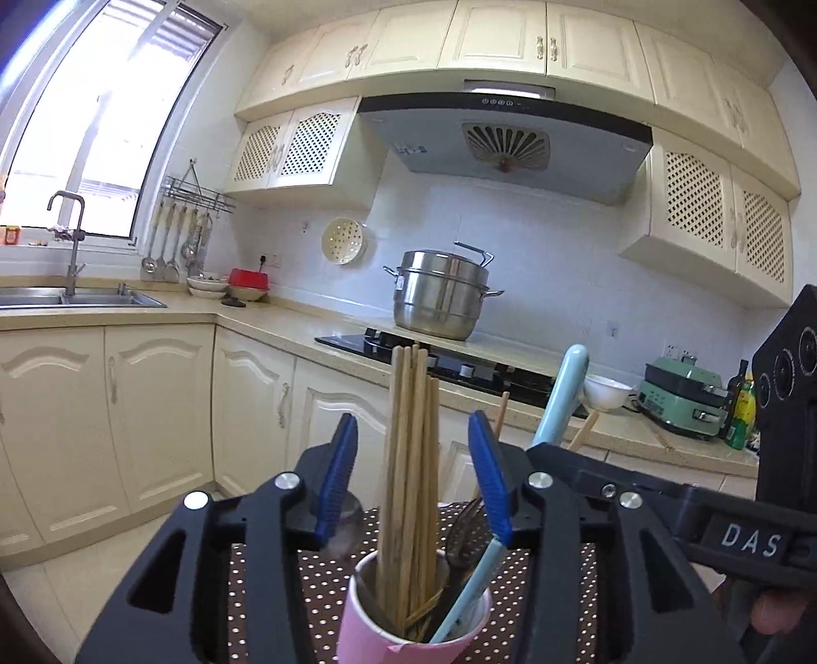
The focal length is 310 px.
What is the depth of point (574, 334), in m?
1.052
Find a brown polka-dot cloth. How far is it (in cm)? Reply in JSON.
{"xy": [508, 602], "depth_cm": 21.6}
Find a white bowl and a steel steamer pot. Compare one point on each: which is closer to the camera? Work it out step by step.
White bowl: at (608, 394), depth ≈ 68.8 cm
Steel steamer pot: at (442, 294), depth ≈ 87.5 cm
Depths: 68.8 < 87.5
Closer to the camera: white bowl
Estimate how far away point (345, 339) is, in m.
0.930
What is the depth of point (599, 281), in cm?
100.4
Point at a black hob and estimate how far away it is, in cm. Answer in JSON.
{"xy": [450, 358], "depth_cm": 81.7}
